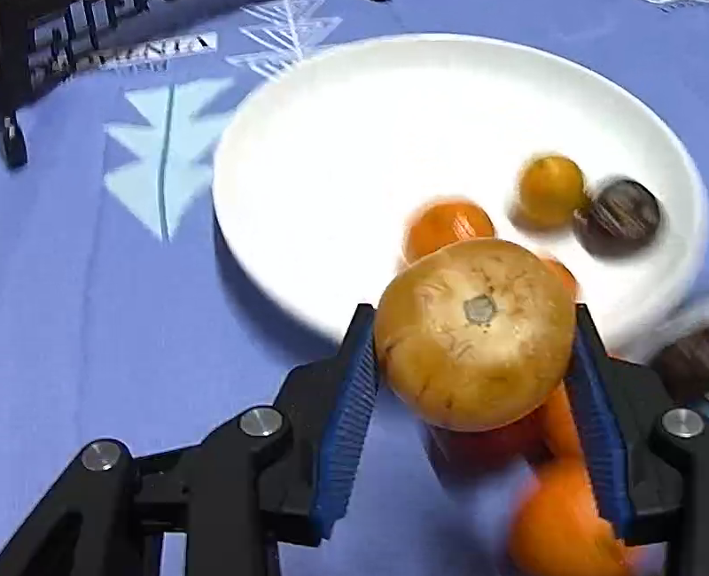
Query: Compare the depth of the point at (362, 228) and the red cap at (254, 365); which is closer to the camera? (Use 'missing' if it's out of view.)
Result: missing
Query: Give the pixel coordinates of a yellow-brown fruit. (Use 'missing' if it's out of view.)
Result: (476, 336)
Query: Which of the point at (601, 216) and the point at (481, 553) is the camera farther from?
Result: The point at (601, 216).
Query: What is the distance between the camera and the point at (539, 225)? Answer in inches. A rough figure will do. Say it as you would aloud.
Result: Ten inches.
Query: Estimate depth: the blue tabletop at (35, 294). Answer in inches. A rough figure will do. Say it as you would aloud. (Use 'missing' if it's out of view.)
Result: Ten inches.
